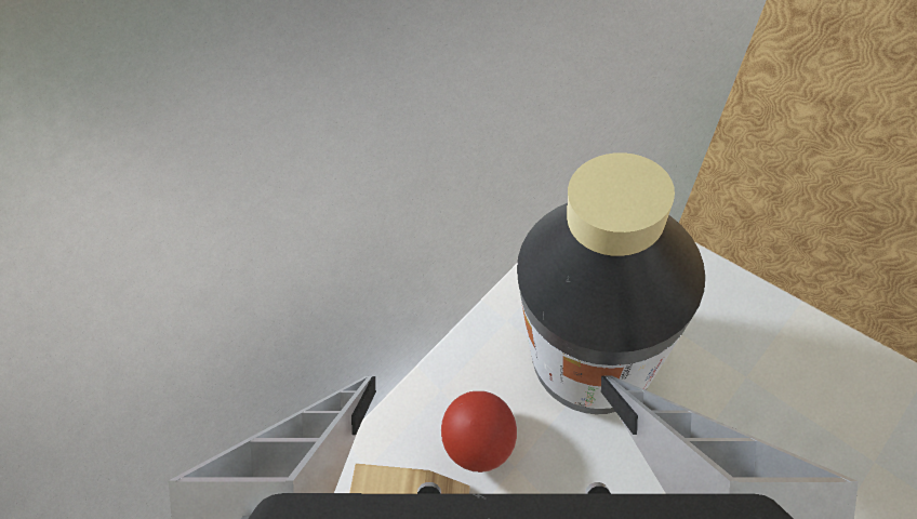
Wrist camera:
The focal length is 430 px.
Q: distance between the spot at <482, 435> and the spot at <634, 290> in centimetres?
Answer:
11.1cm.
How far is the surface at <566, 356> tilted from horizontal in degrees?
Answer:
90 deg.
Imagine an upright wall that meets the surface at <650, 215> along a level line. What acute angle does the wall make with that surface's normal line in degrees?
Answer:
0 deg.
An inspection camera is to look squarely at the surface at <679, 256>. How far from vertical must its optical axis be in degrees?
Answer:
55 deg.
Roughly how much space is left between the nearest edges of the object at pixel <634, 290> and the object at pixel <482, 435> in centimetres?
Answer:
2.4cm.
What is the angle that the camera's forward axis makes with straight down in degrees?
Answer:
33 deg.
